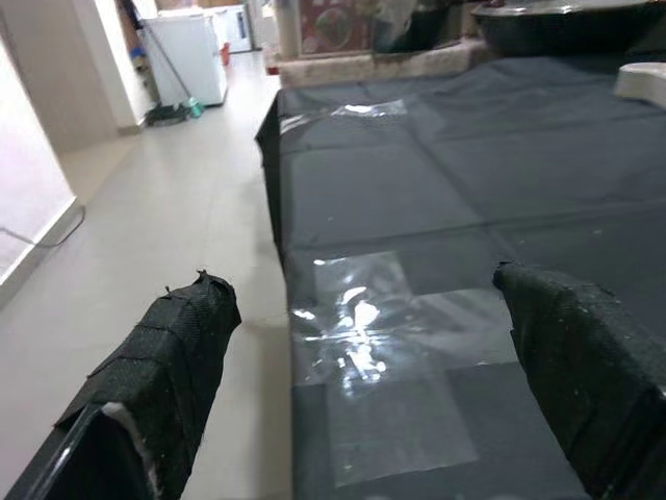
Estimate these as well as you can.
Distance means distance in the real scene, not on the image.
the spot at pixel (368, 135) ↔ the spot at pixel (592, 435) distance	46.5cm
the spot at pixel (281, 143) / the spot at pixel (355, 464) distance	42.3cm
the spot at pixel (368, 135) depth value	50.5cm
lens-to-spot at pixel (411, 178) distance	39.7cm
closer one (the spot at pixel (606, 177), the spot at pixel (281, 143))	The spot at pixel (606, 177)
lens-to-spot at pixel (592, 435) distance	7.0cm
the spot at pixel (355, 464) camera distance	16.8cm
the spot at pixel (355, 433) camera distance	18.0cm
